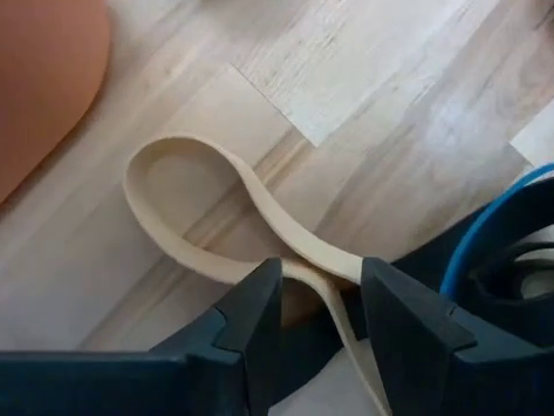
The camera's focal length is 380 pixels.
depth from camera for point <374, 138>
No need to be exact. 127 millimetres
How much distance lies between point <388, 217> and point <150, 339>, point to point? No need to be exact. 92 millimetres
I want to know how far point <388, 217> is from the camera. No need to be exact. 127 millimetres
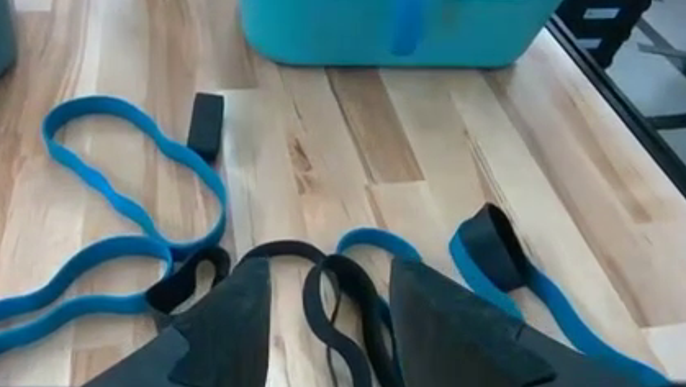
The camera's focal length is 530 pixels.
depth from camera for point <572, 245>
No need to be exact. 350 millimetres
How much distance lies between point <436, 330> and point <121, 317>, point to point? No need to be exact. 228 millimetres
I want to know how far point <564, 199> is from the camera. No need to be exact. 376 millimetres
